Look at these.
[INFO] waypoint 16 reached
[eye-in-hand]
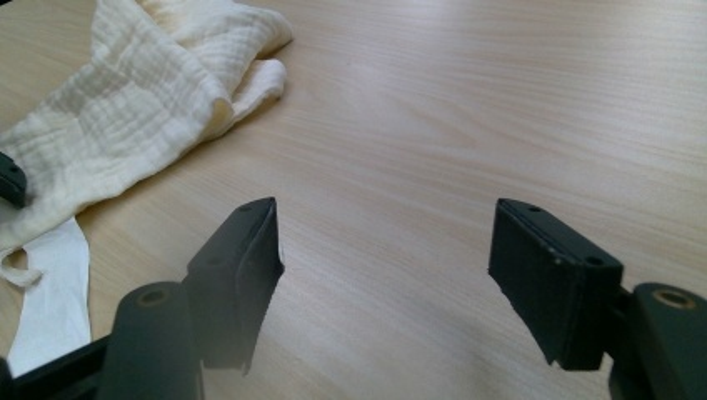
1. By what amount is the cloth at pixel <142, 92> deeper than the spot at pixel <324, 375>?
11.4 centimeters
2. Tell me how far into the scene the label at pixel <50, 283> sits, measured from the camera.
16.8 centimeters
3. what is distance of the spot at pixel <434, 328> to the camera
13.1 centimeters
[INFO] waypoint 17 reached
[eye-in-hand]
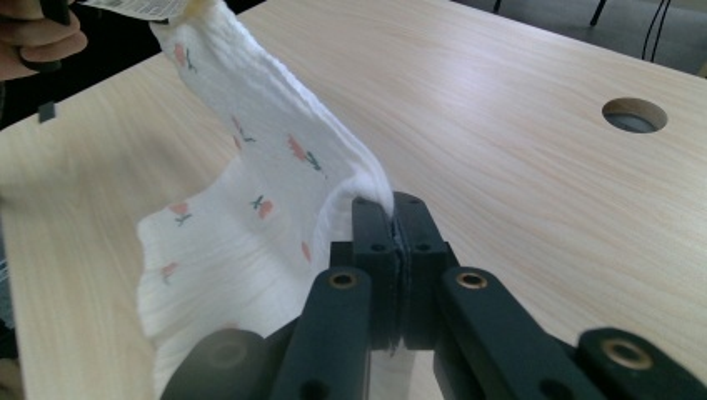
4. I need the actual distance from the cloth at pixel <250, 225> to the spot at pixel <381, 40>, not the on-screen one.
30.5 centimeters
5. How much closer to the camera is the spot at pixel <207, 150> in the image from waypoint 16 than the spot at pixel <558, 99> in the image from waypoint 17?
13.8 centimeters
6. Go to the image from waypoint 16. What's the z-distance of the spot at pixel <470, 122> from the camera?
19.7 centimeters
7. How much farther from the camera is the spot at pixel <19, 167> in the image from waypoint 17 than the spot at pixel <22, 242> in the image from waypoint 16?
23.7 centimeters
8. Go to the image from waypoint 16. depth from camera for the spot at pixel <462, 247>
15.0 centimeters
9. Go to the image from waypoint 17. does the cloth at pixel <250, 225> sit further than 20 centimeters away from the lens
yes
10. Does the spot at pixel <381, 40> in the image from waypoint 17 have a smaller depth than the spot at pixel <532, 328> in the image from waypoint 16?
no
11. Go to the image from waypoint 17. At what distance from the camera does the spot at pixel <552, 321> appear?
22.9 centimeters
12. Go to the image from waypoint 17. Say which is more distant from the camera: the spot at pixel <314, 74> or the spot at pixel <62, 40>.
the spot at pixel <314, 74>
